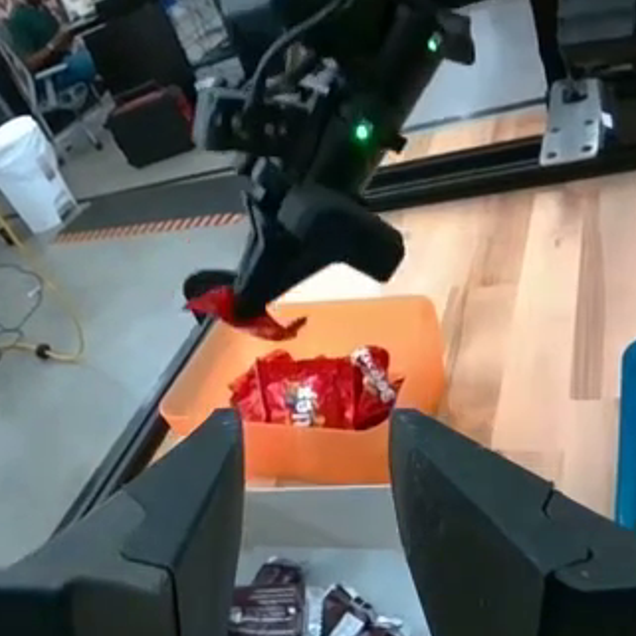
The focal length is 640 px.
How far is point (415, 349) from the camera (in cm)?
46.2
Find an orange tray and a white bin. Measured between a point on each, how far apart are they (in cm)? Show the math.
Orange tray: pixel (325, 456), depth ≈ 39.8 cm
White bin: pixel (12, 155), depth ≈ 381.8 cm
Difference across the image ≈ 185.9 cm
Depth difference = 381.8 - 39.8 = 342.0 cm
Distance = sqrt(difference across the image^2 + depth difference^2) = sqrt(185.9^2 + 342.0^2) = 389.3 cm
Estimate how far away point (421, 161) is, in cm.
73.4
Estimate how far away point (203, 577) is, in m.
0.071
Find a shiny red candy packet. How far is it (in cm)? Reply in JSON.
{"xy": [220, 298], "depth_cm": 42.7}
